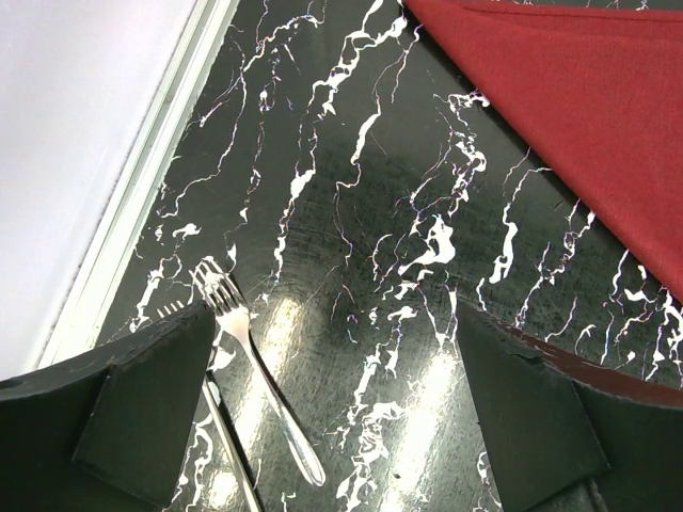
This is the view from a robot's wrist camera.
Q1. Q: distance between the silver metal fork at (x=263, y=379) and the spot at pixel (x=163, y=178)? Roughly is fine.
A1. 19cm

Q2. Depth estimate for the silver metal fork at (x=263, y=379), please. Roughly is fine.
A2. 33cm

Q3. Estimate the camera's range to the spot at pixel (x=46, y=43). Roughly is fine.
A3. 27cm

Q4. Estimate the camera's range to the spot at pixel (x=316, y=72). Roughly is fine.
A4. 36cm

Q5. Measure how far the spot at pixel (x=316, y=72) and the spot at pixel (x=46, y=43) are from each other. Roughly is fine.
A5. 19cm

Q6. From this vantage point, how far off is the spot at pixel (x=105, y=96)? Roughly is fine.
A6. 34cm

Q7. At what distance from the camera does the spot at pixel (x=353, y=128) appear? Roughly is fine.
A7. 35cm

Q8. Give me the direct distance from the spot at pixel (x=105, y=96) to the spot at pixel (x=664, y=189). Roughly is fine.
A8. 46cm

